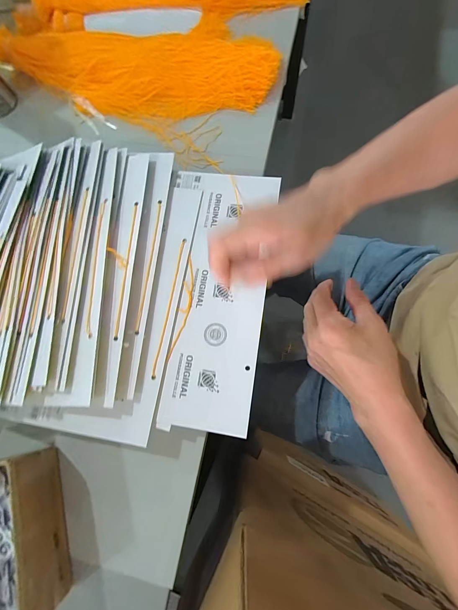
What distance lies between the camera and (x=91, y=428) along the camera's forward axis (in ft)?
1.073

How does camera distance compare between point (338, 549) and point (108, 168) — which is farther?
point (338, 549)

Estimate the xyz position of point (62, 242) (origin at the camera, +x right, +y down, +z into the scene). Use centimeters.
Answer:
(-21.2, -8.0, 35.9)

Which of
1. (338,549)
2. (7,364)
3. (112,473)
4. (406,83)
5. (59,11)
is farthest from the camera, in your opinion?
(406,83)

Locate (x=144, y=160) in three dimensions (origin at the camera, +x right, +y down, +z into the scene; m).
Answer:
(-0.119, -0.202, 0.396)

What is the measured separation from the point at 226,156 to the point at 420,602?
28.59 inches

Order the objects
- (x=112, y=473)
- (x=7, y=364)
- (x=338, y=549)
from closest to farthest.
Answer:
(x=7, y=364) < (x=112, y=473) < (x=338, y=549)

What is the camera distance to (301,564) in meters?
0.340

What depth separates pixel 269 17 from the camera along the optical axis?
0.493 metres

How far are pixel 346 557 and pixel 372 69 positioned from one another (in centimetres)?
167.3

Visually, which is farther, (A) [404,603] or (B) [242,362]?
(A) [404,603]

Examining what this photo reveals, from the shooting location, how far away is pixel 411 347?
0.338 meters

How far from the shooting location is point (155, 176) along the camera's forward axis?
394 millimetres

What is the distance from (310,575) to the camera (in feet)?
1.079

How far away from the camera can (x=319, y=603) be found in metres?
0.292

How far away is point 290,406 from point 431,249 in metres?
0.355

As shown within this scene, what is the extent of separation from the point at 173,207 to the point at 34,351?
24.4 centimetres

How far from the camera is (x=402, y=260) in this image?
0.446m

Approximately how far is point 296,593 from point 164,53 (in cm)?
73.6

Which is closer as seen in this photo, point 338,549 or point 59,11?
point 338,549

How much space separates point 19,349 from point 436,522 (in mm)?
447

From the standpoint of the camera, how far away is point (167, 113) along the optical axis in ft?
1.539

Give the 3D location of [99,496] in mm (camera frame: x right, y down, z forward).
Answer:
(-161, 239, 353)
